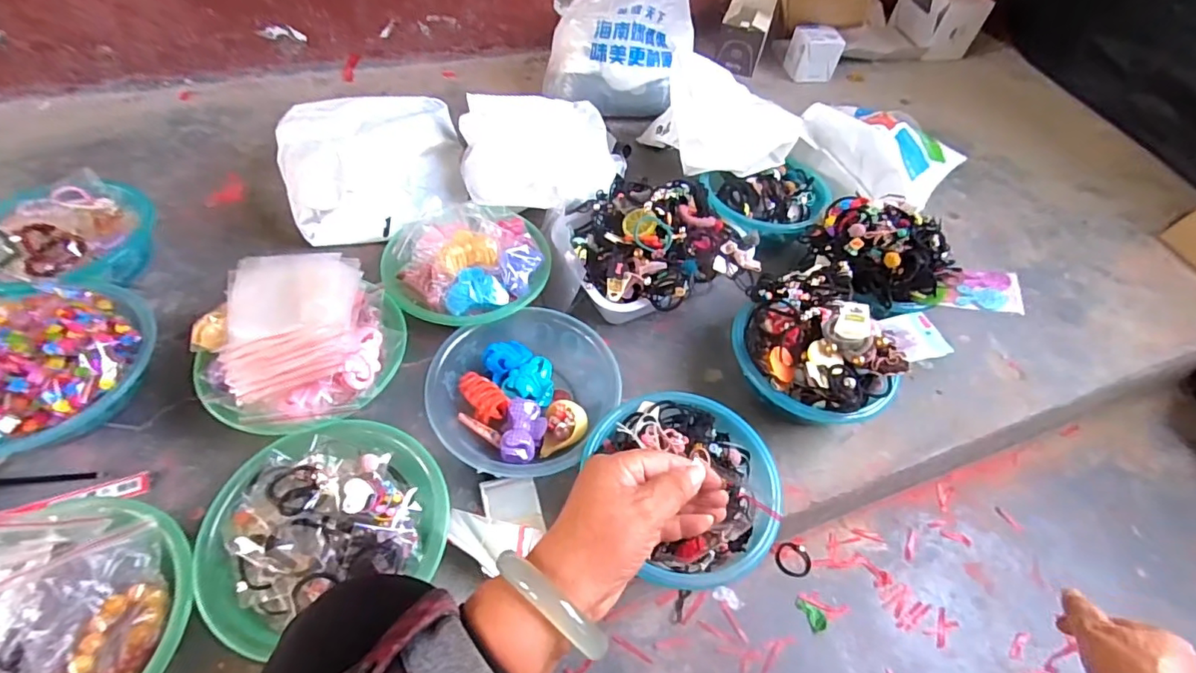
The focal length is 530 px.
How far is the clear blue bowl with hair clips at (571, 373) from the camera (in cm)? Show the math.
Edges: (423, 392), (622, 392)
True size ≈ 26.2 cm
Size in pixels = 622 - 423 = 199 px
Distance = focal length · true size / size in pixels = 530 · 26.2 / 199 = 69.8 cm
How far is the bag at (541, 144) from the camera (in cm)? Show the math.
Edges: (460, 164), (625, 164)
True size ≈ 28.8 cm
Size in pixels = 625 - 460 = 165 px
Distance = focal length · true size / size in pixels = 530 · 28.8 / 165 = 92.5 cm
